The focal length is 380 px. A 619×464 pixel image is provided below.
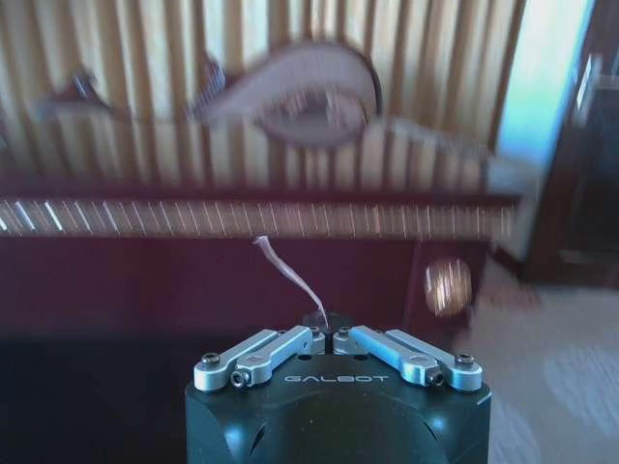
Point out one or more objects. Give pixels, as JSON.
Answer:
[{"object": "thin pinkish wrapper", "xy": [288, 274]}]

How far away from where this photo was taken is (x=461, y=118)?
2.440m

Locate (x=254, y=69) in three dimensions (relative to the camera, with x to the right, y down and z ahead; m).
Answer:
(-0.232, -0.761, 1.729)

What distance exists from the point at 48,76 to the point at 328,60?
166.8 centimetres

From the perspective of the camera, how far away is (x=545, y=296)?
5.613 feet

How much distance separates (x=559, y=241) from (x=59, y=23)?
280.9 cm

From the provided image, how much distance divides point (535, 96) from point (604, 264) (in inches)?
32.92

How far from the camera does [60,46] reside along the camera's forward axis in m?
2.120

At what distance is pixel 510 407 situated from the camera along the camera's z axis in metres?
1.099

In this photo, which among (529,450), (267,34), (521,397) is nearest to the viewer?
(529,450)

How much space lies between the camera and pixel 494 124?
2.399 metres

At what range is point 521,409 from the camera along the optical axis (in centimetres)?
109.7

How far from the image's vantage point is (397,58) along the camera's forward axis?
227.2 cm

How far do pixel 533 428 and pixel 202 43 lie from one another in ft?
7.614

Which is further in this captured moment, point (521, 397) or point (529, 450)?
point (521, 397)

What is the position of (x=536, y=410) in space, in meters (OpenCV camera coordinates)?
(0.674, 0.514, 1.096)

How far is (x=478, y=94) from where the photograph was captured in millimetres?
2381

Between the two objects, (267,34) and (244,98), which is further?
(267,34)
